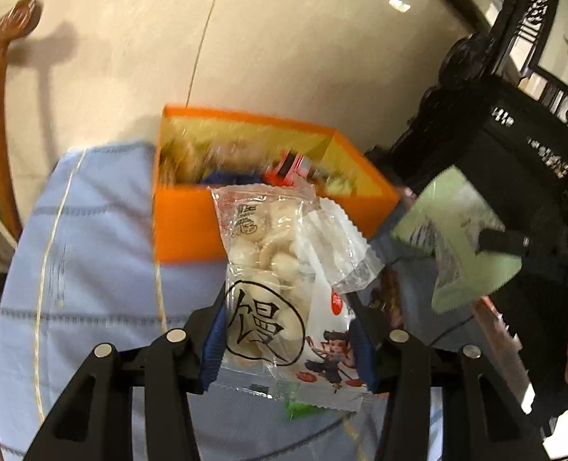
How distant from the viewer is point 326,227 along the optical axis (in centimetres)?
10.3

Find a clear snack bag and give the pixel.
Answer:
[282, 283]

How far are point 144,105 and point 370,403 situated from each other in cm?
54.3

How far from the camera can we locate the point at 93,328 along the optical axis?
7.48 inches

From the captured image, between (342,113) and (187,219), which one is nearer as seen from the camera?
(187,219)

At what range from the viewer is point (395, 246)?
45.1 cm

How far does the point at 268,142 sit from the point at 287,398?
41.2 cm

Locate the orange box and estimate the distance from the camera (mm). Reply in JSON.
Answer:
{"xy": [191, 220], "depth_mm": 241}

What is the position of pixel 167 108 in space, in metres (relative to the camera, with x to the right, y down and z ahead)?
(-0.174, -0.180, 0.320)

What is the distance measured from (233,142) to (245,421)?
362 millimetres

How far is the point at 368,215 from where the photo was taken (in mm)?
350

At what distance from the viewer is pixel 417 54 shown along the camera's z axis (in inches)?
16.03

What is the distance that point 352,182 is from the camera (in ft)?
1.417

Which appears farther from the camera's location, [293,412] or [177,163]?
[177,163]

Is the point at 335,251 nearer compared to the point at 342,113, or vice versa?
the point at 335,251

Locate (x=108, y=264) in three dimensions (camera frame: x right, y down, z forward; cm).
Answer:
(-20.3, 4.1, 24.3)

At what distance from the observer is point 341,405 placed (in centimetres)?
9.7

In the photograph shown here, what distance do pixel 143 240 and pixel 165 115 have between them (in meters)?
0.185

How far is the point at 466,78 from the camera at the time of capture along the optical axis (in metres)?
0.379
